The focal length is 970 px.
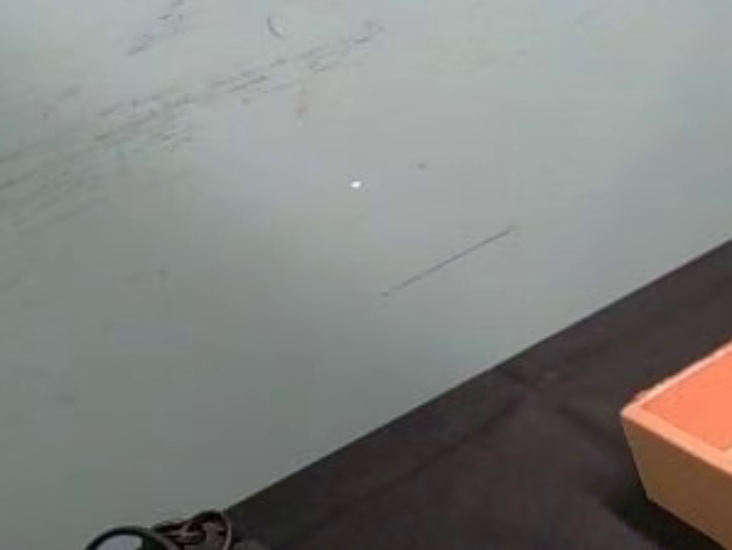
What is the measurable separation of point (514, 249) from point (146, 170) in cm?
30.0

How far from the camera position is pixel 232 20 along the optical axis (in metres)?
0.679

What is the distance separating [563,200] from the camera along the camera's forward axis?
0.795 metres

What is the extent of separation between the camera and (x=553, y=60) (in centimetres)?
76.1

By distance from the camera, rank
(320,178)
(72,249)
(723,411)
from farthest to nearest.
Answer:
(320,178)
(72,249)
(723,411)

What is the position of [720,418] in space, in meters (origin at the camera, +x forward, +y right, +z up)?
(0.359, 0.132, -0.054)

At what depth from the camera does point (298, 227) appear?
0.730 m

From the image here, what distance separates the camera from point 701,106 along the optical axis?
0.813 meters

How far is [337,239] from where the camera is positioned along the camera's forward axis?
74.2 centimetres

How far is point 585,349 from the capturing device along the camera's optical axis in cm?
47.1

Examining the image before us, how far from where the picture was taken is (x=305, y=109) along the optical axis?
71.0 cm

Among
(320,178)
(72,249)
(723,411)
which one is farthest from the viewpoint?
(320,178)

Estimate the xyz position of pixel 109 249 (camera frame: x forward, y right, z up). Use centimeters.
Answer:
(69.0, -18.3, 1.8)

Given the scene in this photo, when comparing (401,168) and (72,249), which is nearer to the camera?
(72,249)

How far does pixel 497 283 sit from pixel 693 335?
350 mm

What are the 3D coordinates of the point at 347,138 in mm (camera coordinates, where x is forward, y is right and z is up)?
(725, -14, 100)

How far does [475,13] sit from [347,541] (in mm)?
459

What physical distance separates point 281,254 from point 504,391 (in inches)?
12.11

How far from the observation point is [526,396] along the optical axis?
45.2 cm

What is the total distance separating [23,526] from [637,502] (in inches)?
20.56

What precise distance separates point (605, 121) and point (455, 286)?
0.179 meters
